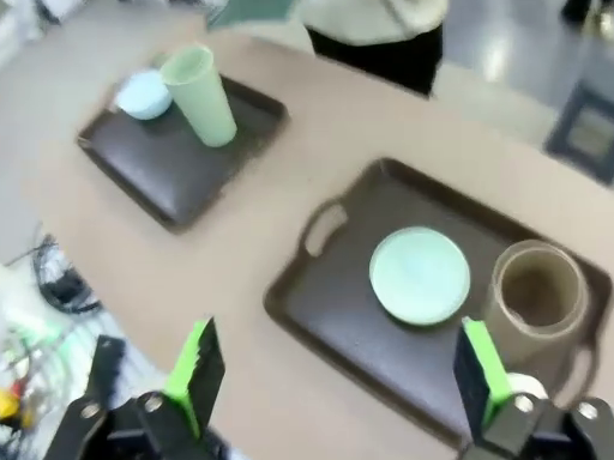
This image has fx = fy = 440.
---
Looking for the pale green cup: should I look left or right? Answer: Left.
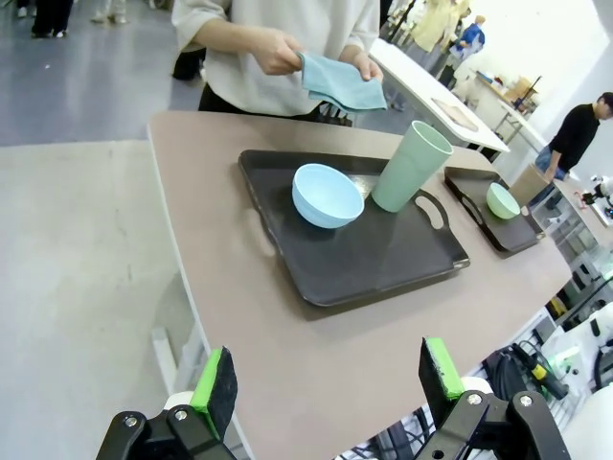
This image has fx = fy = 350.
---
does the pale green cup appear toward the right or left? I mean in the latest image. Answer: Right.
